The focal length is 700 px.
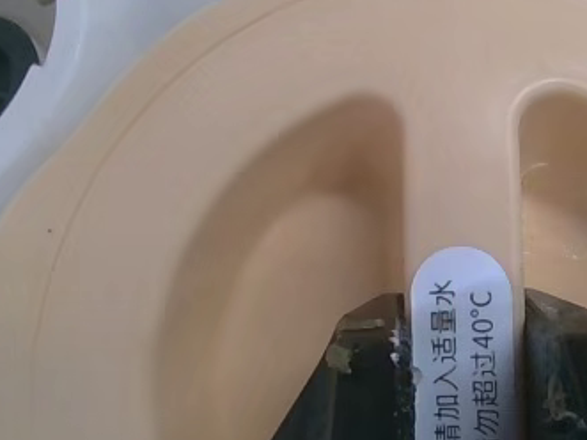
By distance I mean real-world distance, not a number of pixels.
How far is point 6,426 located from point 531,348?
7.4cm

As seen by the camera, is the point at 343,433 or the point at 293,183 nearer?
the point at 343,433

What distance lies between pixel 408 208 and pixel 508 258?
0.051ft

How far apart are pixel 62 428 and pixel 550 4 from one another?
0.315 feet

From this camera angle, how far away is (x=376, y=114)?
0.106 metres

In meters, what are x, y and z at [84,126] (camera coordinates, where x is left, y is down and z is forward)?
(0.032, -0.014, 0.114)

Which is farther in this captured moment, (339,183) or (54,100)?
(54,100)

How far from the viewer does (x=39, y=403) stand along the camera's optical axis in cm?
10.3

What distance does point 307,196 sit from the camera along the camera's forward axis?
11.6cm

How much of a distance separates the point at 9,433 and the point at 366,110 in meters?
0.070

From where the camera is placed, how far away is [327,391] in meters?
0.074

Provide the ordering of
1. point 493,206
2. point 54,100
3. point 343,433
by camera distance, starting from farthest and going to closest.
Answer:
point 54,100
point 493,206
point 343,433

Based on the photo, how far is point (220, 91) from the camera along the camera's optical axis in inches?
4.38

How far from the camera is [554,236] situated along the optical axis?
0.364ft

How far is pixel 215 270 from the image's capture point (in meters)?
0.112

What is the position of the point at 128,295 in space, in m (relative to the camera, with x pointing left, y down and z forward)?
(0.024, 0.011, 0.105)

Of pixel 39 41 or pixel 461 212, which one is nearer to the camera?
pixel 461 212

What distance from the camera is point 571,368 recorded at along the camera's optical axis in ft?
0.240

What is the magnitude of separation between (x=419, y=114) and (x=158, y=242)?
0.043m

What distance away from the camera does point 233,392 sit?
0.112 m

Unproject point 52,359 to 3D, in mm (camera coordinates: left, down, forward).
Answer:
(34, 20, 105)

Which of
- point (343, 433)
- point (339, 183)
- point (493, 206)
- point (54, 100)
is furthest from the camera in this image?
point (54, 100)

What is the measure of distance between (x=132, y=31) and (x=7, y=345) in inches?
3.89
